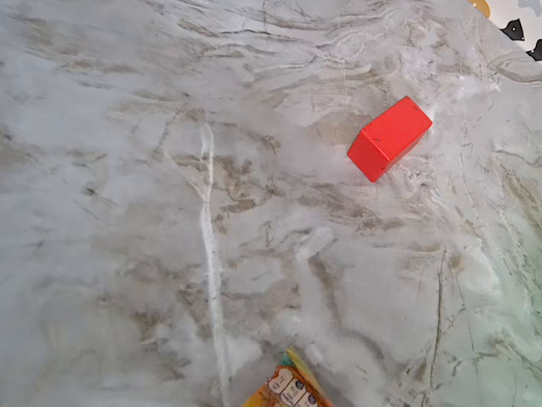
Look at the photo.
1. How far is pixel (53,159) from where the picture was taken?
Its depth is about 24.3 cm.
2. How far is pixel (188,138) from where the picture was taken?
Its depth is about 26.5 cm.
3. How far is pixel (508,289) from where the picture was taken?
Its depth is about 26.1 cm.
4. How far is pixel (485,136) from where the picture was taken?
Its depth is about 32.6 cm.
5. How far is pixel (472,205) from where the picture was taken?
Its depth is about 28.9 cm.
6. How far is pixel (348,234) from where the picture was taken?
Its depth is about 25.7 cm.
